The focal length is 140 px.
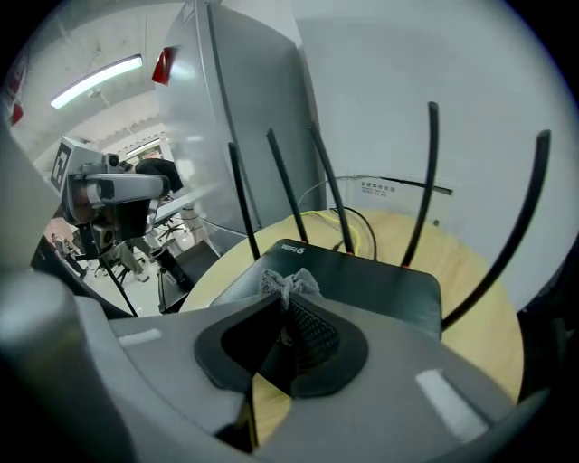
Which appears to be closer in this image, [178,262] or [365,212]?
[365,212]

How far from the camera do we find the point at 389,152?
283 millimetres

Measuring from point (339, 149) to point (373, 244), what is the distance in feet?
1.03

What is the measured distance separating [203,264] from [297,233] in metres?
0.58

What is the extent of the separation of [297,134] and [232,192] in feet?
1.28

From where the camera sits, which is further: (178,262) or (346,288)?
(178,262)

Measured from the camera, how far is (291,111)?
44.8cm

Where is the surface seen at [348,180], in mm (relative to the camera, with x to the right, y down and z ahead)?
(192, -158, 413)

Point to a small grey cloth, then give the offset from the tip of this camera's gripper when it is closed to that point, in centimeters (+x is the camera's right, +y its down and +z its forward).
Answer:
(288, 284), offset (0.5, -0.3, 1.2)

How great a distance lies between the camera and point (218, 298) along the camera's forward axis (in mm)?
155

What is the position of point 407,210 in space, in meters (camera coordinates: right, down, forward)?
(0.315, -0.049, 0.298)

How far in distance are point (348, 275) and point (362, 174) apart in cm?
34.3

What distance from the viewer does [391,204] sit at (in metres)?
0.33

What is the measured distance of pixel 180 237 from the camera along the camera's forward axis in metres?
2.03

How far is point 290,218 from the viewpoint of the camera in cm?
39.5

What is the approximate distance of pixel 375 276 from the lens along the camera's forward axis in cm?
14.3

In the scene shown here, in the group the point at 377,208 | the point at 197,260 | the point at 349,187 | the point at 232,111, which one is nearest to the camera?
the point at 232,111

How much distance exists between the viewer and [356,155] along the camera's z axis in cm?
35.5
